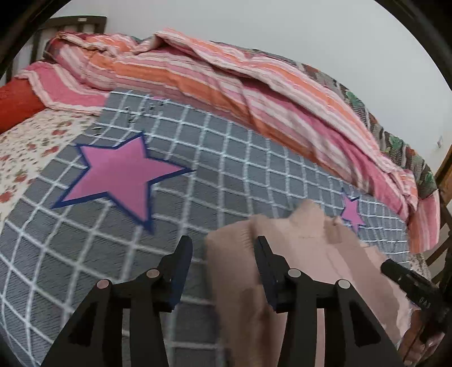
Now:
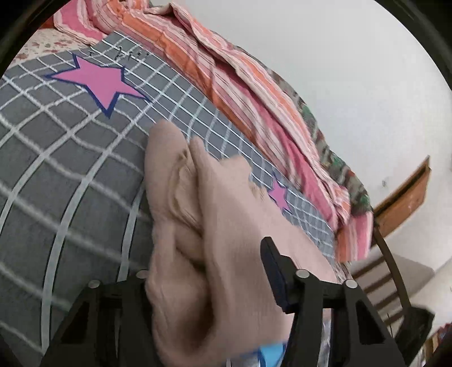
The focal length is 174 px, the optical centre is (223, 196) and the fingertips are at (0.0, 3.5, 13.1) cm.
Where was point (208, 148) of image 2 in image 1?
[273, 199]
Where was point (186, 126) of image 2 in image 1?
[241, 181]
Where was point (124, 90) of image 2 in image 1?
[154, 173]
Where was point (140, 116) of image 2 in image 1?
[188, 207]
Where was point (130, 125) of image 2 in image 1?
[181, 231]
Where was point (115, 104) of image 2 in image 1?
[152, 205]
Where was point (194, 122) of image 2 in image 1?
[248, 168]
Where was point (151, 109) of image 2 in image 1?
[196, 185]
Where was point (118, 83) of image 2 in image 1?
[144, 166]
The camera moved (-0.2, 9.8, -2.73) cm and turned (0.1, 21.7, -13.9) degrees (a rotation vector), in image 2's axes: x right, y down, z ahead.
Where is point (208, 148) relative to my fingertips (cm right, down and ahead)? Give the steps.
Match in image 1: (273, 199)
Lens distortion: small
Without the rotation = (273, 199) rotated by (-0.1, -21.7, 13.9) degrees = (204, 203)
Parallax in y = 203 − 148 = 55 px
Pixels from centre = 203 − 196 = 7 px
Depth = (focal length × move down − pixels from centre × move ahead) / parallax = (174 × 9.8 − 7 × (-2.73)) / 55 = (1705.2 − (-19.11)) / 55 = 1724.31 / 55 = 31.4 cm
Right of the camera ≈ -2.8 cm
Down from the camera ≈ -8.9 cm
Offset = (right, down, depth) − fingertips = (-2.8, -8.9, 31.4) − (0.0, 3.5, 13.1) = (-2.8, -12.4, 18.3) cm
Between the fingers? no
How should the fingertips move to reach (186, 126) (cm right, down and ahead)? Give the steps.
Match in image 1: (241, 181)
Lens distortion: too large to triangulate
Depth by eye ≈ 29.4 cm
Right of the camera ≈ -6.7 cm
Down from the camera ≈ -12.6 cm
Offset = (right, down, depth) − fingertips = (-6.7, -12.6, 29.4) − (0.0, 3.5, 13.1) = (-6.7, -16.1, 16.3) cm
Between the fingers? no
